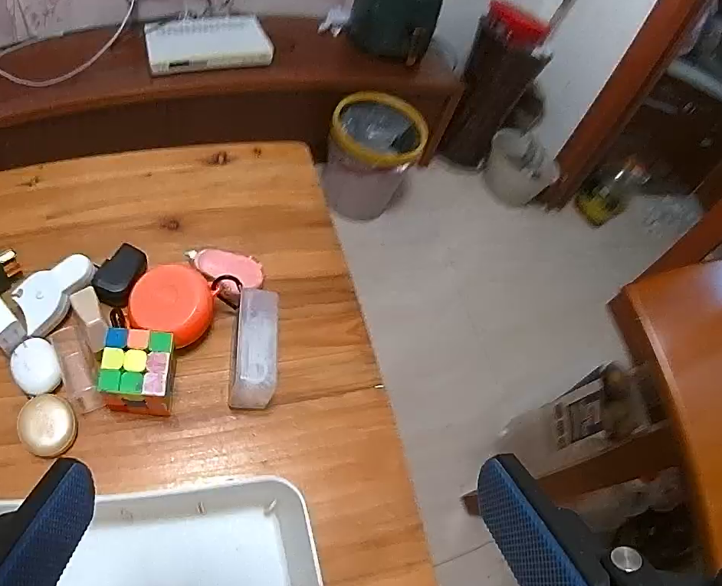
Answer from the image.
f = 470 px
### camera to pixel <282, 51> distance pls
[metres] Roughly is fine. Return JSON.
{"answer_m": 1.17}

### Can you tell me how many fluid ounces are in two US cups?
There are 16 US fluid ounces in two US cups.

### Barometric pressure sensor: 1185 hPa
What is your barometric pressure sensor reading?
My barometric pressure sensor reads 1185 hPa.

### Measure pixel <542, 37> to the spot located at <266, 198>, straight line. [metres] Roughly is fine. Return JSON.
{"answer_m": 1.14}

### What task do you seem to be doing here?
I seem to be getting ready to pick up small items and sort them, perhaps into a container.

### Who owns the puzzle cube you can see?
I can't tell from the photo.

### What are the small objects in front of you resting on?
A light wooden table.

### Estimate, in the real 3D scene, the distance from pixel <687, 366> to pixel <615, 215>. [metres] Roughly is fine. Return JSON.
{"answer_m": 1.49}

